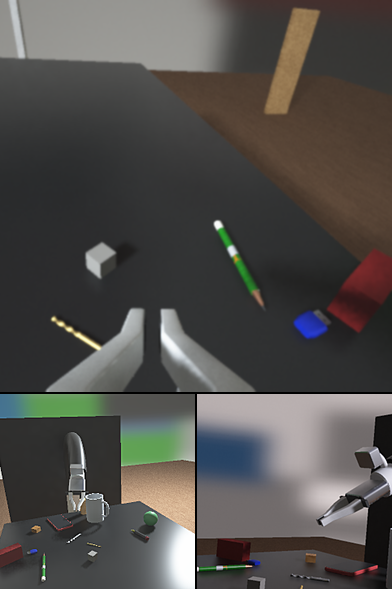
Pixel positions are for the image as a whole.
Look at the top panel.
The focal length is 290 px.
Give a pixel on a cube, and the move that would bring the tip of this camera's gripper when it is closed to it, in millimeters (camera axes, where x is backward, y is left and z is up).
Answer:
(101, 261), offset (-136, 71, -4)

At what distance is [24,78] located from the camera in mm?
839

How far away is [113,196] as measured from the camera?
396 millimetres

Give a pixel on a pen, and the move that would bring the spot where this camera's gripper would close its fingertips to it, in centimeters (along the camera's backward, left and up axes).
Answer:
(240, 264), offset (-18.3, -6.6, -1.4)

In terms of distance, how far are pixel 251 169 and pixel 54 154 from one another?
0.342 meters

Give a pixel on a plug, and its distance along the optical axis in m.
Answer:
(311, 324), 0.269 m

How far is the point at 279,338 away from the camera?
0.261 metres

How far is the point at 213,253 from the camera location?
0.335m

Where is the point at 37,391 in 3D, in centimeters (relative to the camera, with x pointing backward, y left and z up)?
(-18.9, 11.0, -13.6)

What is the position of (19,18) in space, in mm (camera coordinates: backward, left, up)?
(-1921, 1262, 1269)

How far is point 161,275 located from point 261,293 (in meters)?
0.101

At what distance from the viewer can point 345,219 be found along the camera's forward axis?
63.88 inches

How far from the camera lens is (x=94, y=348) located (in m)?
0.221

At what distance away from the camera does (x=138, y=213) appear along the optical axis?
0.374 m

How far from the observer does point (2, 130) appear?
20.36 inches

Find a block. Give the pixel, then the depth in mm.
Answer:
(366, 289), 271 mm
